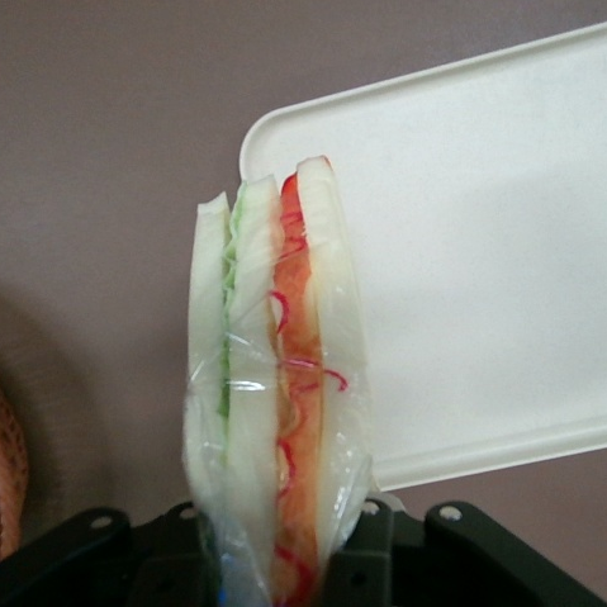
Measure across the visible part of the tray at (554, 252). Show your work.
Physical size ≈ 27.4 cm
Opposite edges: (492, 53), (571, 454)
Size in pixels = √((571 - 492)² + (454 - 53)²) = 409 px
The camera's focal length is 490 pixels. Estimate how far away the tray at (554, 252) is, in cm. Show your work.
Distance = focal length · physical size / size in pixels = 490 · 27.4 / 409 = 32.8 cm
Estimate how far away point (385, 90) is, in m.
0.305
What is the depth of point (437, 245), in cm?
32.3
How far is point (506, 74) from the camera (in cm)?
29.9
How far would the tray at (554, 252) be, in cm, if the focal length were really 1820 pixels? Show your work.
Distance = focal length · physical size / size in pixels = 1820 · 27.4 / 409 = 121.9 cm
